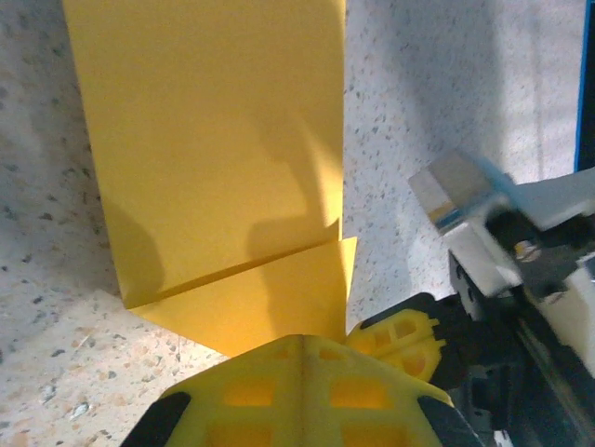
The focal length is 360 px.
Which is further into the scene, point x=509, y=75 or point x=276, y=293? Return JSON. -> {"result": "point x=509, y=75"}
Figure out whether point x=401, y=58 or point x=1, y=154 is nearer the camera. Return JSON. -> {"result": "point x=1, y=154"}
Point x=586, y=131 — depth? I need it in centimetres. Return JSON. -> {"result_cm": 55.5}
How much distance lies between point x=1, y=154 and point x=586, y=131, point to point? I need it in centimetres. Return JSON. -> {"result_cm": 71.1}
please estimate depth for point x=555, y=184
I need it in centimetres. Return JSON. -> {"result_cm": 10.2}
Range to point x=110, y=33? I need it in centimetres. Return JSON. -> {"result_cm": 9.2}
